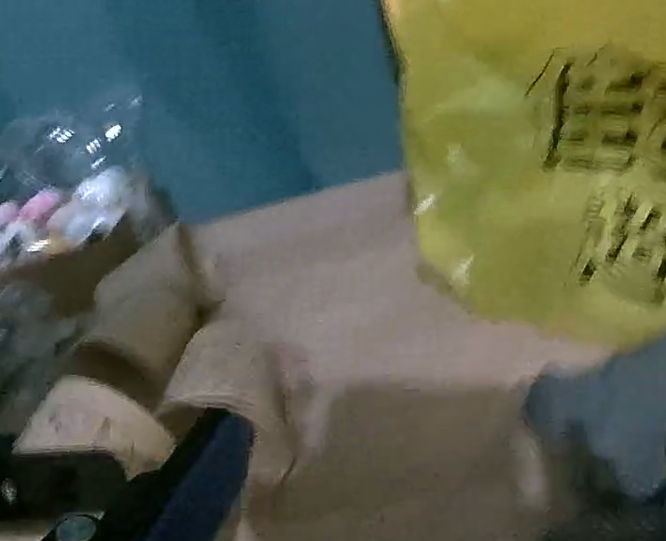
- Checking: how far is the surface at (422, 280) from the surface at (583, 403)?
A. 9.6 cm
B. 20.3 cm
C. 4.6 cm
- B. 20.3 cm
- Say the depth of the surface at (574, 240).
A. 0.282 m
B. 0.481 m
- A. 0.282 m
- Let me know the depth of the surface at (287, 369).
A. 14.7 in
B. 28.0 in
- A. 14.7 in
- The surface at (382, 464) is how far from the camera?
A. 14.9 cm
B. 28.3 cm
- B. 28.3 cm
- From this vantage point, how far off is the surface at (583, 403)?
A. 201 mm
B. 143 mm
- A. 201 mm
